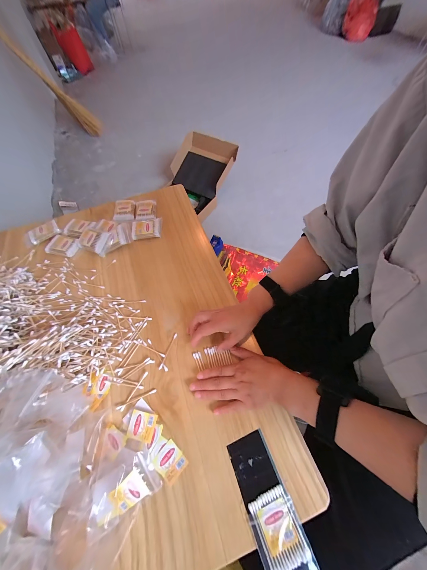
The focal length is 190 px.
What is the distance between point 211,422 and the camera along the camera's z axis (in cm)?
31.8

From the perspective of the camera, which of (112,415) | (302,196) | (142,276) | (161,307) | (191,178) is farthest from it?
(302,196)

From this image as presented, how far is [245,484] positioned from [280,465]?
0.059 meters

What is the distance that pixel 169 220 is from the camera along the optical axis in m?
0.537

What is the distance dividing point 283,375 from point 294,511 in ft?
0.582

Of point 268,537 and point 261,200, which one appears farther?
point 261,200

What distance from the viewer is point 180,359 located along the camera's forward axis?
14.46 inches

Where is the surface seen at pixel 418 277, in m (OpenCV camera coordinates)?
(0.172, -0.007, 0.159)

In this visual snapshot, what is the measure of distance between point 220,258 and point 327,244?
2.689 feet

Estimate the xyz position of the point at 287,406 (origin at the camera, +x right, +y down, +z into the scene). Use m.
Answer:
(0.104, 0.170, 0.265)

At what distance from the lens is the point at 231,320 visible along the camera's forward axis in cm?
34.1

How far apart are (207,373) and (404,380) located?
0.260m

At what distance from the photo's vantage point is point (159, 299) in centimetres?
43.0

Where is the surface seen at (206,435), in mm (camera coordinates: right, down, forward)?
(-12, 244, 308)

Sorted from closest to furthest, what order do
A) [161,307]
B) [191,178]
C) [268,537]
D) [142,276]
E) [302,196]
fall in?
1. [268,537]
2. [161,307]
3. [142,276]
4. [191,178]
5. [302,196]

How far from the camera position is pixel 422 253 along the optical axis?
160 mm

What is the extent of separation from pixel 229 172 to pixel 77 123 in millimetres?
1907

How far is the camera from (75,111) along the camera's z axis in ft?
6.057

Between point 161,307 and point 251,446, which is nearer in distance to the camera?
point 251,446

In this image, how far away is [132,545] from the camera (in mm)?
253

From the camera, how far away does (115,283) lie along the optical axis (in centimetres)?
45.6

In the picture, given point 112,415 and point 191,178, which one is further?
point 191,178

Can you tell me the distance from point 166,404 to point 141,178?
1.983 metres
